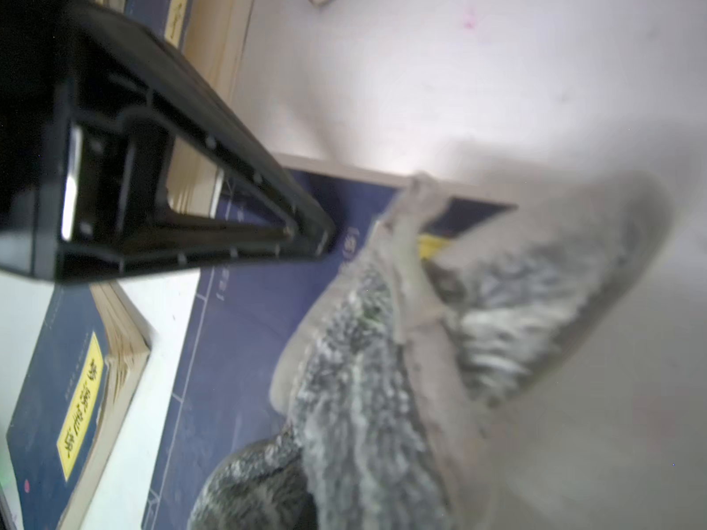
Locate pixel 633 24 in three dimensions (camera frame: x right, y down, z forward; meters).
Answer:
(0.072, -0.058, 0.078)

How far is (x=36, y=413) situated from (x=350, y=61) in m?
0.33

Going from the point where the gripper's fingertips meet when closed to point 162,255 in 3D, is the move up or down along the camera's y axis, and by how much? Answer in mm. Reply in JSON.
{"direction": "up", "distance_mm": 53}

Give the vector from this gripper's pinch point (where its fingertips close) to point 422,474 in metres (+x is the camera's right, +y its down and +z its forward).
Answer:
(0.013, -0.019, -0.047)

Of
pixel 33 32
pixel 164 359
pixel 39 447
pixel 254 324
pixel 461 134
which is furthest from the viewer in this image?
pixel 39 447

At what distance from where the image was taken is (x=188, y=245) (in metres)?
0.09

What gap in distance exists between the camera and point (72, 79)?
0.07 metres

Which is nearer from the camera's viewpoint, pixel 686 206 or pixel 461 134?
pixel 686 206

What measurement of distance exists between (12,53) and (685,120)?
15.0cm

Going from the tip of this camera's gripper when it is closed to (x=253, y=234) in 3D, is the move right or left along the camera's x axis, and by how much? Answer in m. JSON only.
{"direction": "left", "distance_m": 0.032}

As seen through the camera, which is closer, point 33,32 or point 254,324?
point 33,32

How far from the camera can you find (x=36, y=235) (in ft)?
0.23

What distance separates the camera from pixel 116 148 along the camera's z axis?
0.263 feet

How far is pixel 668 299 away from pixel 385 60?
4.21 inches

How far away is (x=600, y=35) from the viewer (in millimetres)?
81

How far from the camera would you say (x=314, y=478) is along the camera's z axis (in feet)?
0.21

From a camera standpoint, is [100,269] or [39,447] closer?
[100,269]

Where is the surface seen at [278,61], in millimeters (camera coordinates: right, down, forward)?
(-35, -87, 135)

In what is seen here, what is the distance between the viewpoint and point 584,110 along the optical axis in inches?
3.19

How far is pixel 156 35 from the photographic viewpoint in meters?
0.08

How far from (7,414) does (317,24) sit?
40.5cm

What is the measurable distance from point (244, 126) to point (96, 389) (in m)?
0.19

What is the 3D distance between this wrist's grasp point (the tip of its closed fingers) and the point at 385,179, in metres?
0.08

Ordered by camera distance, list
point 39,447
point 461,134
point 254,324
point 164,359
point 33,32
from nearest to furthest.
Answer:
point 33,32 < point 461,134 < point 254,324 < point 164,359 < point 39,447

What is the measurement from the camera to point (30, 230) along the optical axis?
7.1cm

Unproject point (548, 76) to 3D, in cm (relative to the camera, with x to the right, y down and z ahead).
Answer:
(5.5, -5.0, 8.5)

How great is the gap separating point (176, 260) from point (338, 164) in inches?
2.50
